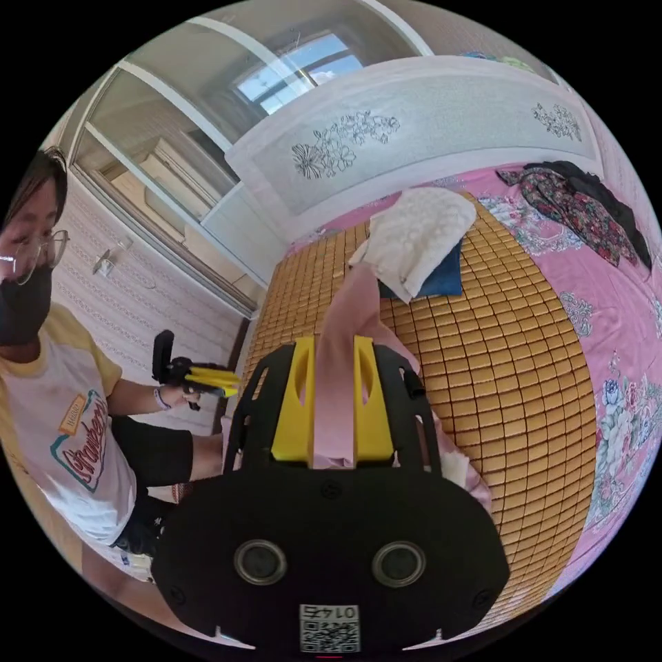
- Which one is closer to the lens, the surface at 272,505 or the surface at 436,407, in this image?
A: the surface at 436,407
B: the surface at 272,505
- B: the surface at 272,505
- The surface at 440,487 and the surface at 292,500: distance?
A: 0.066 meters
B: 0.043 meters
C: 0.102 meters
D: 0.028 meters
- B: 0.043 meters
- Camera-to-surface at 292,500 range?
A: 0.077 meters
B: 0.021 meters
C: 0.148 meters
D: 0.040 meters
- D: 0.040 meters
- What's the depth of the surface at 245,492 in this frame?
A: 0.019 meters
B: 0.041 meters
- B: 0.041 meters
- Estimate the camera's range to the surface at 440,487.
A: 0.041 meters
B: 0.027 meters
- A: 0.041 meters
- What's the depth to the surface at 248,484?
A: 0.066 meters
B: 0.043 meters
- B: 0.043 meters
